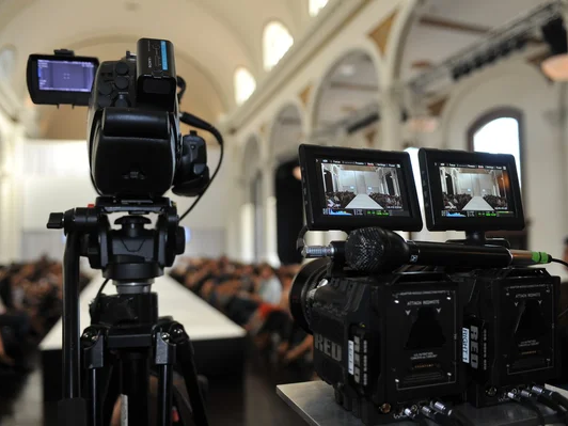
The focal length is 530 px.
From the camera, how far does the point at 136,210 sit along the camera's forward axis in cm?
134

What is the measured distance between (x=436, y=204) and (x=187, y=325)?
290 centimetres

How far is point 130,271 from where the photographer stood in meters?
1.33

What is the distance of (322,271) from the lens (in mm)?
1364

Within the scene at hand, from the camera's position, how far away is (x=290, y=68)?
11.9m

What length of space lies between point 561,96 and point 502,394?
927 cm

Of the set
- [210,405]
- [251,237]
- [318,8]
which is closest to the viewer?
[210,405]

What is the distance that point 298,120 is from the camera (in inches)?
616

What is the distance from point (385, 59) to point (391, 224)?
7049 millimetres

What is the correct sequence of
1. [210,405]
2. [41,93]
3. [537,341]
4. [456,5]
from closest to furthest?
[537,341] → [41,93] → [210,405] → [456,5]

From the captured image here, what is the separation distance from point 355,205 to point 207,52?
8583mm

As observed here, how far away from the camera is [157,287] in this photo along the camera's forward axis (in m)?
7.18

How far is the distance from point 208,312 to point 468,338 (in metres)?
3.70

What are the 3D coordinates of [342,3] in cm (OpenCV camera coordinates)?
(100, -359, 906)

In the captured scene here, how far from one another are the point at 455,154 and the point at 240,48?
1082 cm

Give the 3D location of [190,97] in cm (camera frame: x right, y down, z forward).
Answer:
(-104, -128, 590)

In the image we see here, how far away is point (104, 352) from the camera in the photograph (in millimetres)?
1322

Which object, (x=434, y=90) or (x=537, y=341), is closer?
(x=537, y=341)

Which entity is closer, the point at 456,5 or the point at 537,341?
the point at 537,341

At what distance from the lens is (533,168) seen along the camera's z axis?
958 cm

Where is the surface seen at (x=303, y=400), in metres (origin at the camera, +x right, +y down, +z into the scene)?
(0.05, 0.47, 1.31)

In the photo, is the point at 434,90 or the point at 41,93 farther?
the point at 434,90

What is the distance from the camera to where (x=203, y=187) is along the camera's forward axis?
4.96 feet
